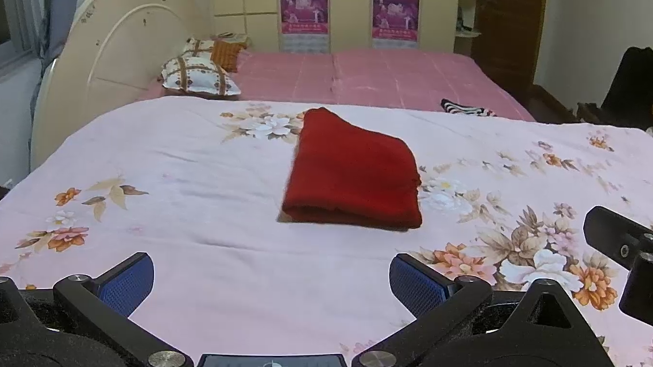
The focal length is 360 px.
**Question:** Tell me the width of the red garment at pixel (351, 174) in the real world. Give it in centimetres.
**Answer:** 21.4

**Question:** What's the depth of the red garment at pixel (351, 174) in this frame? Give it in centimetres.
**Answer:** 57.8

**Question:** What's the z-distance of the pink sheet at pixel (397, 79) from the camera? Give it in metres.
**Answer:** 1.709

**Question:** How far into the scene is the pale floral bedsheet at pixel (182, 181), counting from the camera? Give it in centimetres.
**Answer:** 64.1

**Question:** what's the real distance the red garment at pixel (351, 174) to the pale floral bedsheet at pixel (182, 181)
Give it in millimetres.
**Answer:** 298

